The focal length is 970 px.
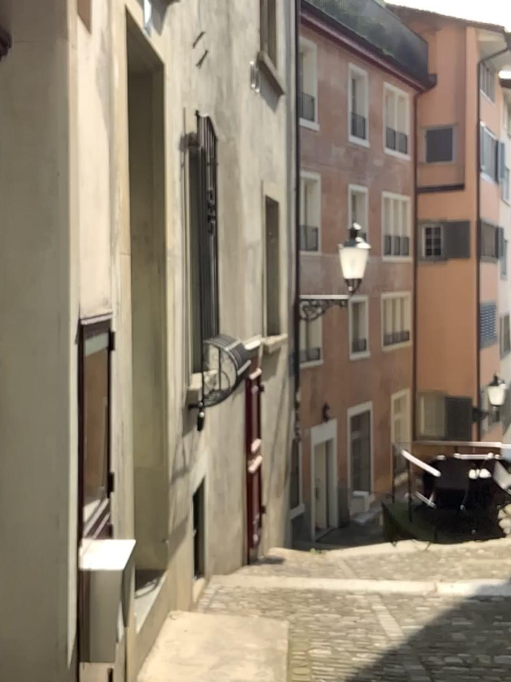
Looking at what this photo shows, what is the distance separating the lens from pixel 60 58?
289 cm

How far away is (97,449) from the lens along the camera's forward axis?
3574 millimetres

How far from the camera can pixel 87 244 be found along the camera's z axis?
3.11m

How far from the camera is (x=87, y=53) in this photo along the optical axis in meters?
3.14

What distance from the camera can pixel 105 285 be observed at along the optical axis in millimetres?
3286

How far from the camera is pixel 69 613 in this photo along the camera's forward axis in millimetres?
2956

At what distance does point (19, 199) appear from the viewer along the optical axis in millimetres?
2782
